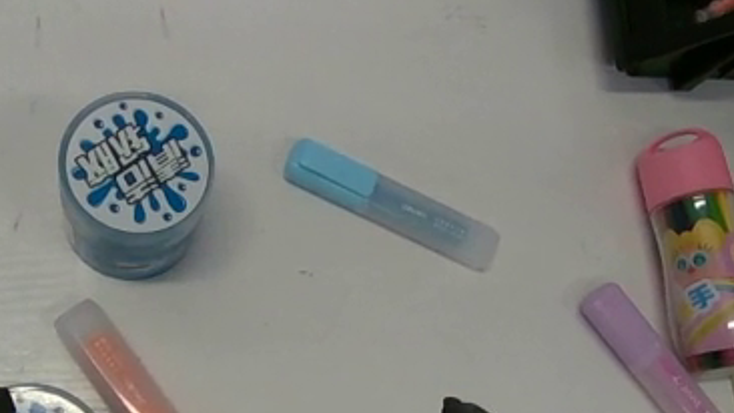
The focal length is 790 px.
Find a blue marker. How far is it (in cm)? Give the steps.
Pixel: (388, 201)
Edges: (287, 153), (493, 256)
Span in the image = √((493 − 287)² + (256 − 153)²) = 230 px
Actual span ≈ 12.1 cm
Depth = focal length × actual span / span in the image = 790 × 12.1 / 230 = 41.6 cm
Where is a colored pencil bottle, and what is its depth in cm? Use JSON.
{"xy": [704, 257], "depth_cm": 40.1}
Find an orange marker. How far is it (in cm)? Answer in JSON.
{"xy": [143, 411], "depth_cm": 35.4}
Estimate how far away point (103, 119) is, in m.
0.320
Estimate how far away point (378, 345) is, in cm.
39.7
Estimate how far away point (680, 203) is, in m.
0.413
